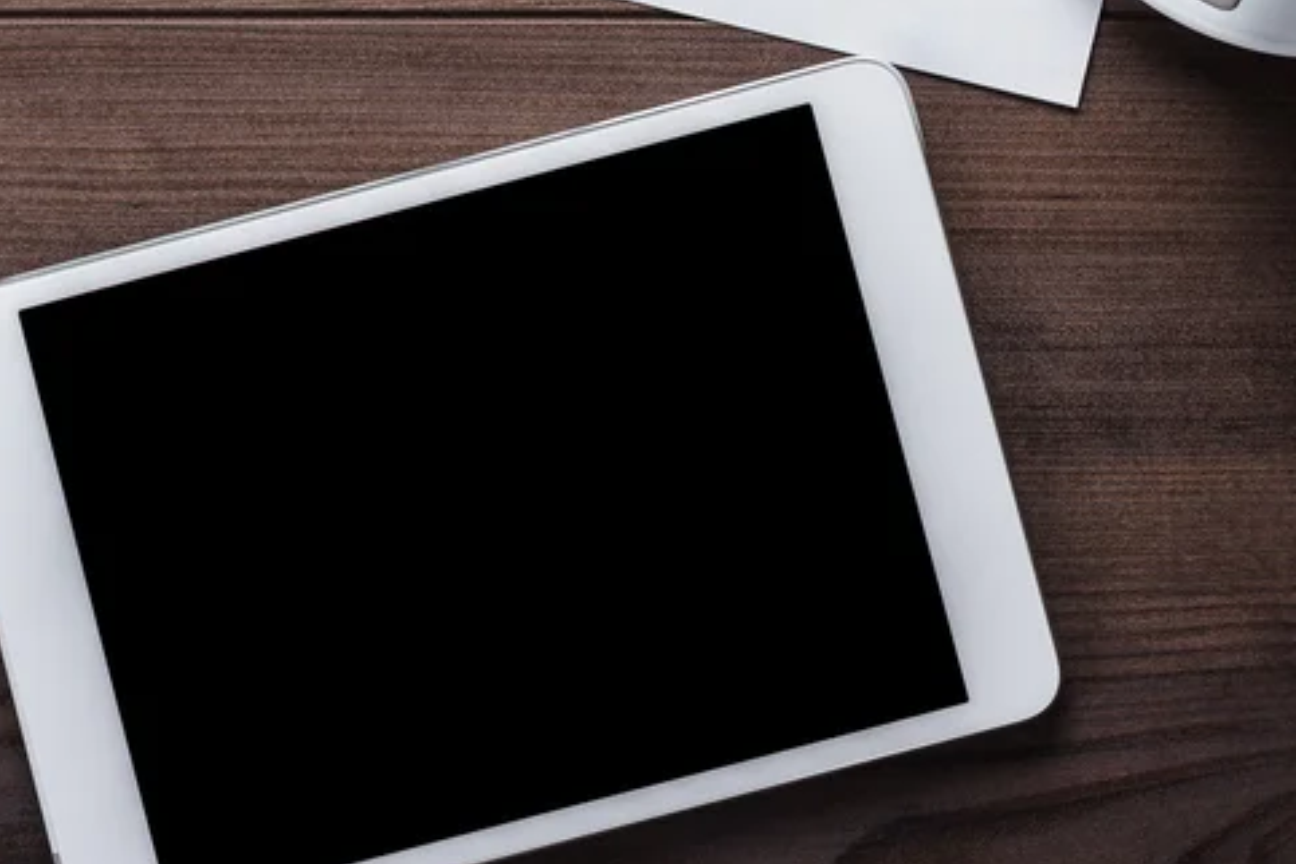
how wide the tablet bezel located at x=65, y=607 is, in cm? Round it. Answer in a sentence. Width-wise, the tablet bezel located at x=65, y=607 comes in at 13cm.
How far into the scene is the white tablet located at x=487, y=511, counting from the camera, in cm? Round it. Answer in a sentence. The estimated depth of the white tablet located at x=487, y=511 from the camera is 57cm.
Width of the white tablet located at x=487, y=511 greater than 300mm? nope
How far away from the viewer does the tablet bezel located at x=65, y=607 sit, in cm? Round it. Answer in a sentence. The tablet bezel located at x=65, y=607 appears at a camera distance of 58cm.
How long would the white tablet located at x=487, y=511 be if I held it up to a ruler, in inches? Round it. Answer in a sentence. The longest visible dimension of the white tablet located at x=487, y=511 is 8in.
